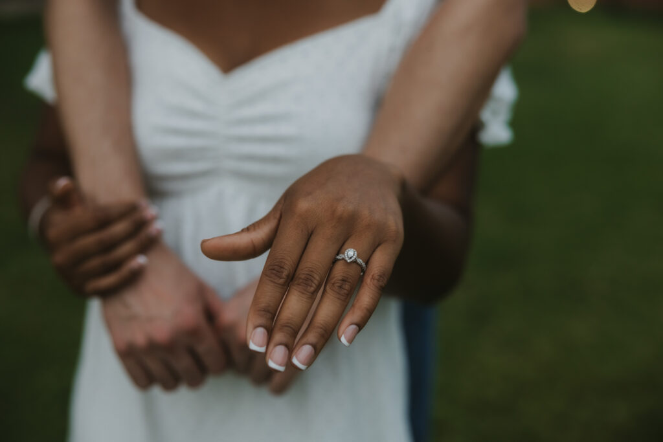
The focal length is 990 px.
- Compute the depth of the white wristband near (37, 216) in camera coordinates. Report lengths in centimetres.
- 101 cm
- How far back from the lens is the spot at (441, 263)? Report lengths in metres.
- 0.92 m
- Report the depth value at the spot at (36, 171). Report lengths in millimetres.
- 1057 mm
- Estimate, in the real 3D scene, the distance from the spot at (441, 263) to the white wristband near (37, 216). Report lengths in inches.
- 16 in
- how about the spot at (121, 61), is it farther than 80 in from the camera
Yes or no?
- no
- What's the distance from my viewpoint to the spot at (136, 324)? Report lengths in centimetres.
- 89 cm
